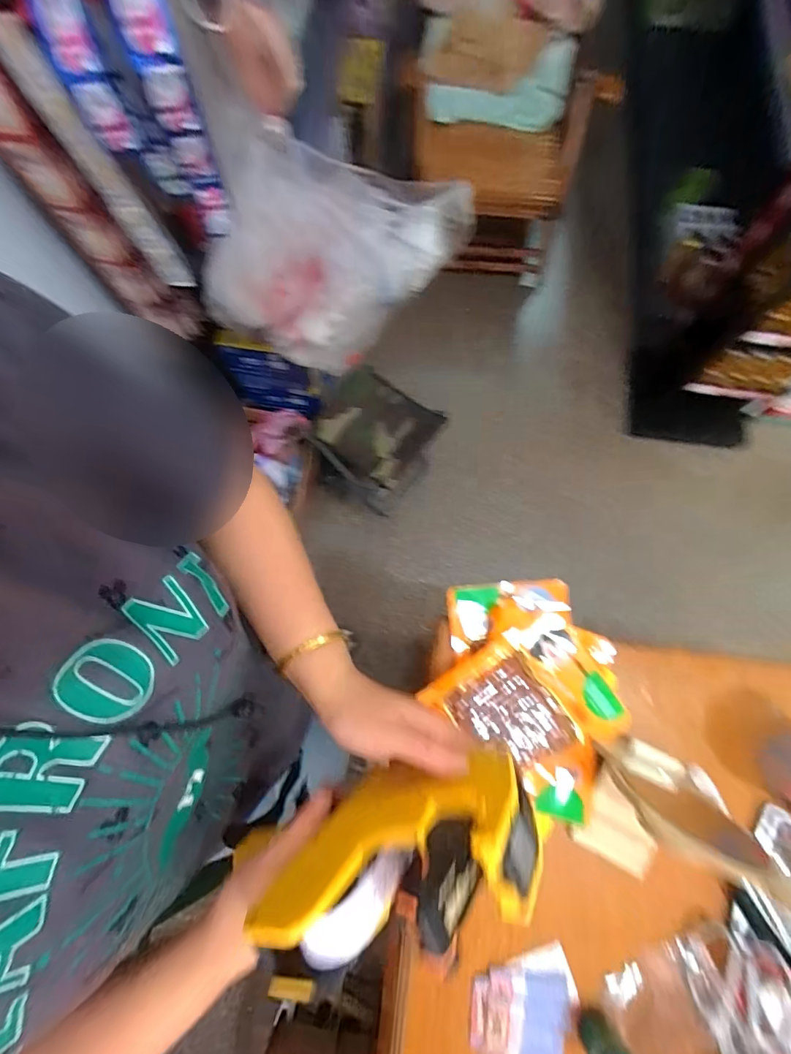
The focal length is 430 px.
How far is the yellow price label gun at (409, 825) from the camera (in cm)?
26.0
